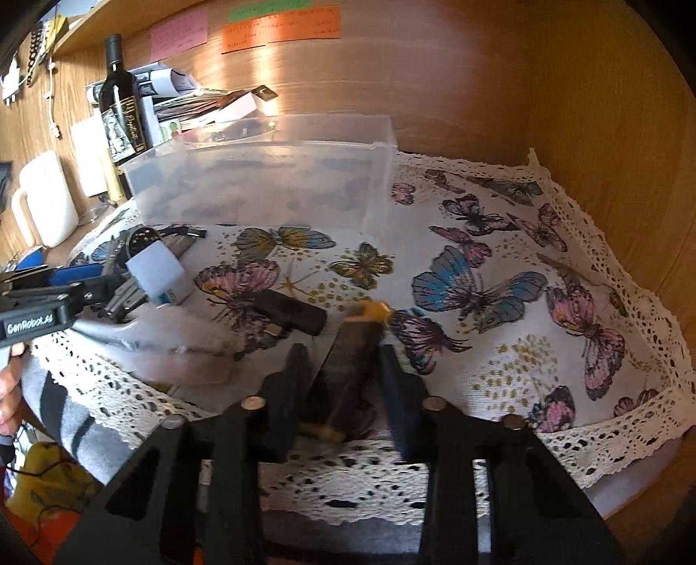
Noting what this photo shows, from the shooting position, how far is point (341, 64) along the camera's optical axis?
31.3 cm

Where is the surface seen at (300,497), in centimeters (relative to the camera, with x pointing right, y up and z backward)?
(-1.5, -7.6, -7.5)

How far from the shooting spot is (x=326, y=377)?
0.335 feet

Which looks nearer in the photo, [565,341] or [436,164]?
[565,341]

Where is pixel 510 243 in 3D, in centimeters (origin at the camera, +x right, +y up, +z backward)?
(15.1, 4.1, -20.4)

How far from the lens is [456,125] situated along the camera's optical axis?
35.2cm

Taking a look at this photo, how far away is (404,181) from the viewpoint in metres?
0.291

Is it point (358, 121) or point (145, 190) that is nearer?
point (145, 190)

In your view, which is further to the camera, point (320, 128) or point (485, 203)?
point (320, 128)

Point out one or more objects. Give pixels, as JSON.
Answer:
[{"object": "wine bottle", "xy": [119, 104]}, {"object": "clear plastic box", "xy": [260, 182]}]

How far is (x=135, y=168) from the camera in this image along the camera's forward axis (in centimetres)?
17.5

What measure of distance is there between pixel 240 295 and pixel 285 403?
3.88 inches

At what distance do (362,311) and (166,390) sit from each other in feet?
0.371

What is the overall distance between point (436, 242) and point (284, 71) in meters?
0.384

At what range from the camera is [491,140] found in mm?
351

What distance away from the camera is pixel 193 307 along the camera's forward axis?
15.0 centimetres

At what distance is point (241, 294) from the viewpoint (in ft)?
0.523

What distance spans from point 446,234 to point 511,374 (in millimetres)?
137
